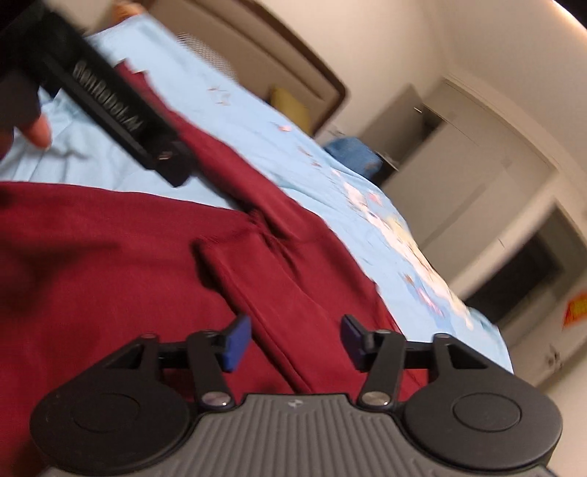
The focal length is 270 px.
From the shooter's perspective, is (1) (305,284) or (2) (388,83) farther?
(2) (388,83)

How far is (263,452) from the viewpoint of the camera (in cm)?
4.1

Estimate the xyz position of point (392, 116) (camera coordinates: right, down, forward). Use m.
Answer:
(1.129, -1.605, 2.748)

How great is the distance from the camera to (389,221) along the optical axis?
4.539 ft

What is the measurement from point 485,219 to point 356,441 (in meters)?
2.94

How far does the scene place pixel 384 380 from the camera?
65mm

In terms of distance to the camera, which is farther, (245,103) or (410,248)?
(410,248)

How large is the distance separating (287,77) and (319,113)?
1.597 feet

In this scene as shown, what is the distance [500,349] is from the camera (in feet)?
2.93

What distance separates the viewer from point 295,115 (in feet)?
5.53

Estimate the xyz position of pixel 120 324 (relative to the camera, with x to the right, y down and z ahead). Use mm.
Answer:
(-85, 34, 109)

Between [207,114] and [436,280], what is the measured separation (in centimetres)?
104.8

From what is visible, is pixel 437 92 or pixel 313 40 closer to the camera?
pixel 313 40

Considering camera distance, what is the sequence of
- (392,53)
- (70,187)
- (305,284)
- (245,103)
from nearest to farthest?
(70,187)
(305,284)
(245,103)
(392,53)

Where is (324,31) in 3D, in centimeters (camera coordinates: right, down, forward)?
(23.0, -178.3, 162.3)

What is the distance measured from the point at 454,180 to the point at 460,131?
63.1 cm

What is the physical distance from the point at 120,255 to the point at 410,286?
0.63 meters

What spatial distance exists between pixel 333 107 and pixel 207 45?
3.985 feet

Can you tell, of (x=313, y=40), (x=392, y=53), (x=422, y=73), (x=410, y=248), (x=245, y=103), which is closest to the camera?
(x=245, y=103)

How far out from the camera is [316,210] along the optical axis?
49.1cm

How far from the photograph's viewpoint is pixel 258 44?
1312 millimetres

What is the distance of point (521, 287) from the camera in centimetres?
296.7

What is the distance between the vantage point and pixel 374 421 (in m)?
0.05
